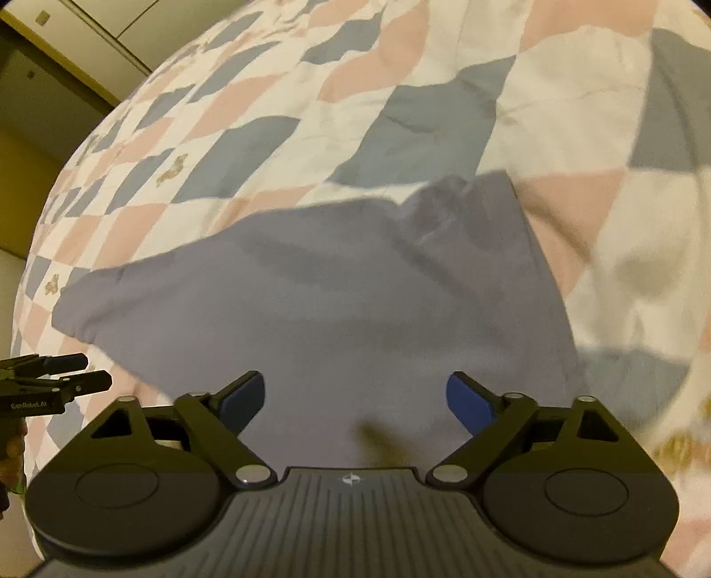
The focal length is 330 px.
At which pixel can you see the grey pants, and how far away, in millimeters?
(337, 294), 256 millimeters

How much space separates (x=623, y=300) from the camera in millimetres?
166

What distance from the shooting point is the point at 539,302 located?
0.193 m

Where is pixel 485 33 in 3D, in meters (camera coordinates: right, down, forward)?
(0.119, -0.244, 0.214)

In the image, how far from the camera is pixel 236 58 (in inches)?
19.84

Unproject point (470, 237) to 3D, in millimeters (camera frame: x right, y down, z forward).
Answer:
(81, -44, 221)

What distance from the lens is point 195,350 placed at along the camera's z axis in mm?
300

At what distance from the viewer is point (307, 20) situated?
0.461m

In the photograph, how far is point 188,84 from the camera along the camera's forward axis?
572mm

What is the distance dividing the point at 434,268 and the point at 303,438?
5.97 inches

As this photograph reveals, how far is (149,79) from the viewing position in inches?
29.10

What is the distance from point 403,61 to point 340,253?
237mm

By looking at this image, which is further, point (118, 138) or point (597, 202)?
point (118, 138)

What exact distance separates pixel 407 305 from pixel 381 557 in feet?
0.652

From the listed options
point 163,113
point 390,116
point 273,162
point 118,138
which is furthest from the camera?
point 118,138

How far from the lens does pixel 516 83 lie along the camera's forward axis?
0.207 metres

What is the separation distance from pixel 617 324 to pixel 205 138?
55.5 cm

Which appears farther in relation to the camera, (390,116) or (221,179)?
(221,179)
